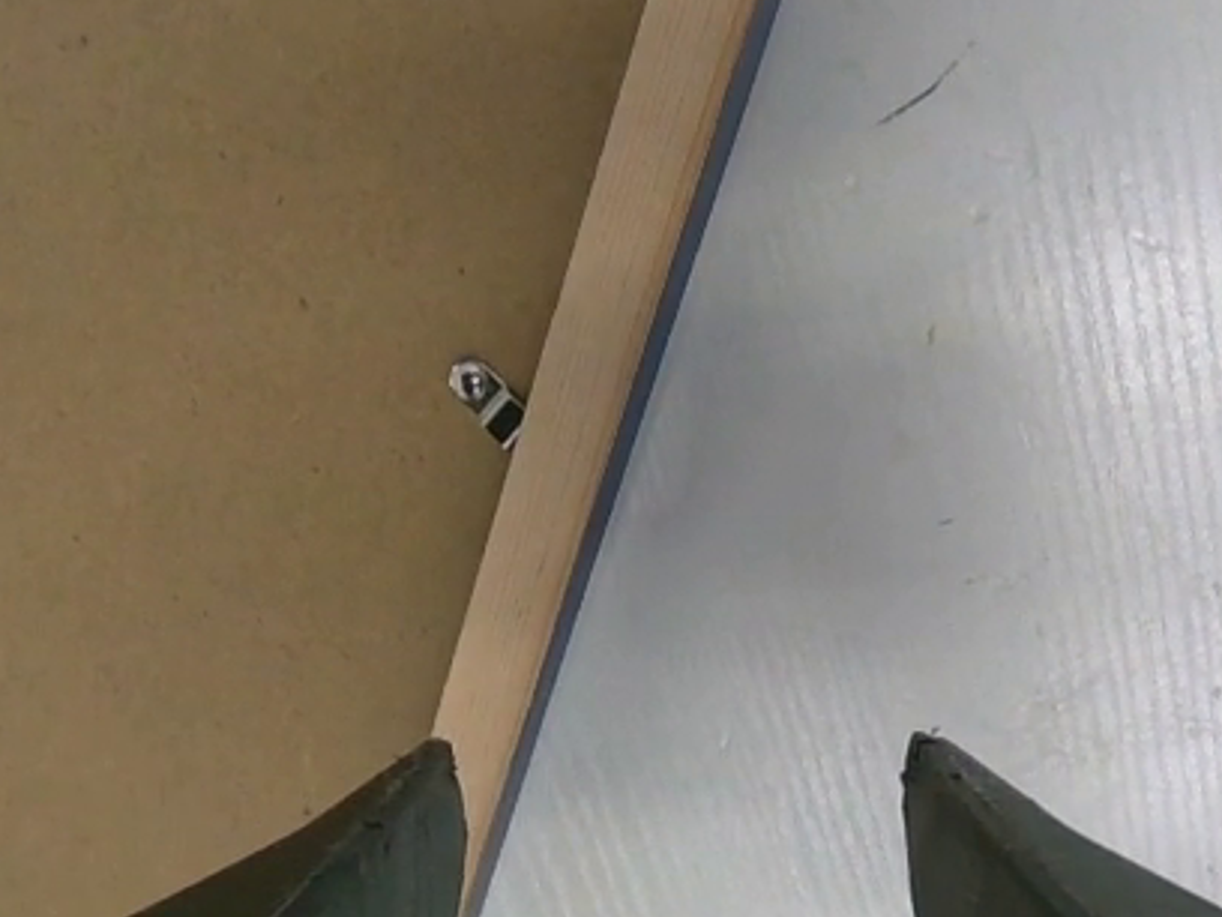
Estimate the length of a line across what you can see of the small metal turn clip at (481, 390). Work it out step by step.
Real span ≈ 1.6 cm
Endpoints: (456, 363), (519, 432)
Span in the image = √((519 - 456)² + (432 - 363)²) = 93 px
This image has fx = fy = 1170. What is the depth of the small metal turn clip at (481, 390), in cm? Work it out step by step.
Depth = focal length · real span / span in the image = 1170 · 1.6 / 93 = 20.1 cm
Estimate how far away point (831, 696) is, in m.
0.207
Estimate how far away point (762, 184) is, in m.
0.185
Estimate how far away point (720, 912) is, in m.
0.223
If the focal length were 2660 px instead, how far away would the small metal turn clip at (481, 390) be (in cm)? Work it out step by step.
Depth = focal length · real span / span in the image = 2660 · 1.6 / 93 = 45.8 cm
